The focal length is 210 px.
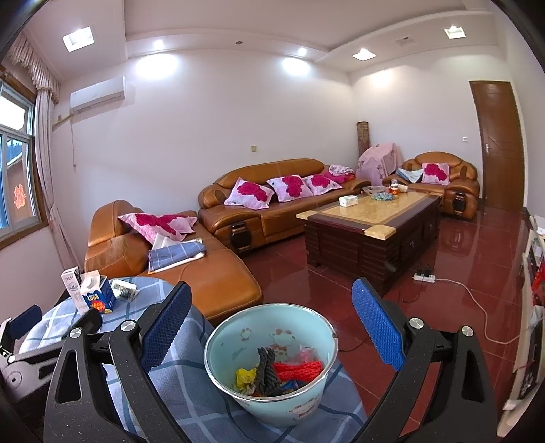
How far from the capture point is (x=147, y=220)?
56.44 inches

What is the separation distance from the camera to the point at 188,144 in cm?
251.4

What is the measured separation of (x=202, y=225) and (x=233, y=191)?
1.763ft

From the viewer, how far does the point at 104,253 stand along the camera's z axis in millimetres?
1020

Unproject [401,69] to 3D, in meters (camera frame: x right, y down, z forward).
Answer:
(2.525, -2.961, 2.594)

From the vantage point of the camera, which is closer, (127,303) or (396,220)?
(127,303)

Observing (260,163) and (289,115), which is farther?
(289,115)

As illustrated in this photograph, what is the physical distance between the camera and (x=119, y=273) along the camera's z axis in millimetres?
1036

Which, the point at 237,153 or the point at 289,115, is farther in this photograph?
the point at 289,115

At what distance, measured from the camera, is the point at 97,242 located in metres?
1.106

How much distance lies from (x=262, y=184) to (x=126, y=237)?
1843 mm

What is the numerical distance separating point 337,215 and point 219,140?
6.726ft

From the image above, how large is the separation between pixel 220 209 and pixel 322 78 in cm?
344.4

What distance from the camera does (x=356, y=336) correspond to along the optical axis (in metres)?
0.910

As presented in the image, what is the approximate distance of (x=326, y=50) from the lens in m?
2.810

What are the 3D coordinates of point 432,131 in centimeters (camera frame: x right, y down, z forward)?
(284.1, -161.3, 257.1)

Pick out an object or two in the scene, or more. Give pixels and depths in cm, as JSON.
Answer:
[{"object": "light blue bucket", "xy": [271, 378], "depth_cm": 31.0}, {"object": "dark wooden coffee table", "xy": [371, 225], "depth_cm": 114.4}]

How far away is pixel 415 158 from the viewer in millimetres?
2865
